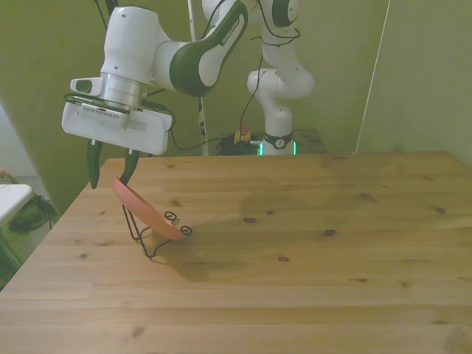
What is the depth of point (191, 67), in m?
0.510
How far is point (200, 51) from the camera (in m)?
0.513
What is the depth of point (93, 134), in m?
0.544
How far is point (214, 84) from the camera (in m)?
0.562
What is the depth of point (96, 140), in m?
0.552
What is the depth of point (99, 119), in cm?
53.8
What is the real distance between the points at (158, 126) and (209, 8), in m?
0.312
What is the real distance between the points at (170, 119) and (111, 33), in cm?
17.1
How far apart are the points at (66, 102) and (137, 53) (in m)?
0.165
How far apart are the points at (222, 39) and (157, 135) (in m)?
0.227
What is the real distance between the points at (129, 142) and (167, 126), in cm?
7.9
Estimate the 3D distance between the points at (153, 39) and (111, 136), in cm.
19.5
